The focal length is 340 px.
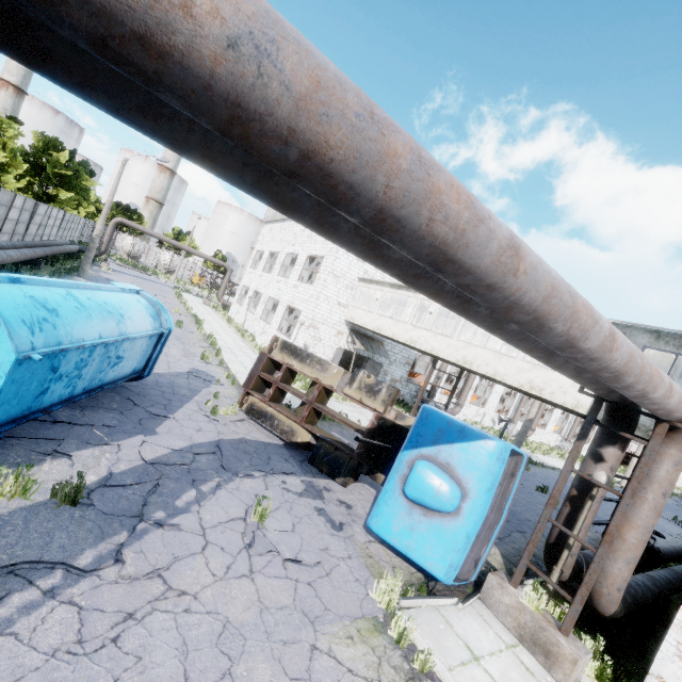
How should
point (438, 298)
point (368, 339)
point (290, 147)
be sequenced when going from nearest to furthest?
point (290, 147) < point (438, 298) < point (368, 339)

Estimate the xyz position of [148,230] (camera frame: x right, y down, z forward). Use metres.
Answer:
(-19.65, -11.27, 34.84)

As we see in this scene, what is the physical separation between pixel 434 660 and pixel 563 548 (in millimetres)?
3927

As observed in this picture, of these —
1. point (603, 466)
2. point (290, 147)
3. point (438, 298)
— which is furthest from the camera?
point (603, 466)

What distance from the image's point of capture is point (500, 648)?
236 inches

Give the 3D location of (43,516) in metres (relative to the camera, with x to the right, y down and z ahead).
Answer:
(-4.21, 2.48, 4.82)

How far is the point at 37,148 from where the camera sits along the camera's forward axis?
112 ft

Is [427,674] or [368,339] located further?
[368,339]

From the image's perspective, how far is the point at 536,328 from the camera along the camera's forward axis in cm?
317

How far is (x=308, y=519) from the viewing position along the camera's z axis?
7367 mm

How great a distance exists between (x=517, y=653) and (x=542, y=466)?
23.1 meters

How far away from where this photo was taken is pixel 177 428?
29.0 feet

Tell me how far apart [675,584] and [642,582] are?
2344 mm

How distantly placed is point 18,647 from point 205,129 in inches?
200

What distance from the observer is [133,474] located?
21.0 ft

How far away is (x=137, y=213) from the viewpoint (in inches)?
2783

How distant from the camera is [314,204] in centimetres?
260

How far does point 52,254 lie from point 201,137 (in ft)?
91.4

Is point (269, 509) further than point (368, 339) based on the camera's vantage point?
No

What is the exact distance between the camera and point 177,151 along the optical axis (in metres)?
2.28

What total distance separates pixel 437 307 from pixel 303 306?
8862 mm

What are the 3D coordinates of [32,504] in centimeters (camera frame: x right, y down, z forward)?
(-446, 237, 493)
